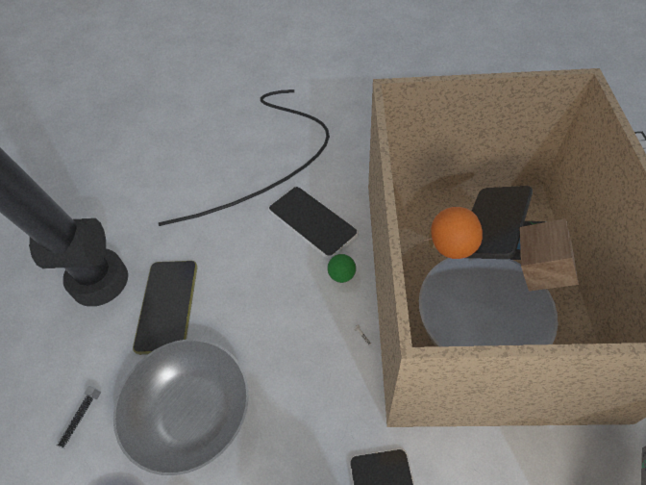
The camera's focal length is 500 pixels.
Question: Quick one: depth of the bolt near [79, 415]? No need to be exact. Tell me briefly.
Answer: Maybe 634 mm.

Question: Can you tell how far point [92, 279] is from the camera? No need to be exact. Tell me briefly.
Answer: 716 mm or so.

Question: Work out how far the block near [547, 255] is from the camera's viewpoint. No need to be exact. Tell me briefly.
Answer: About 539 mm.

Question: The phone near [313, 222] — depth? No need to be exact. Tell me briefly.
Answer: Depth: 806 mm.

Question: Tell me the distance between the camera and point [328, 461]. No need to be exact. Tell me briefly.
Answer: About 603 mm from the camera.

Question: 1000 mm — is point [161, 369] closer than that to the camera? Yes or no?
Answer: yes

Question: In terms of distance from the camera, does point [418, 187] exceed point [372, 442]? Yes or no?
Answer: yes

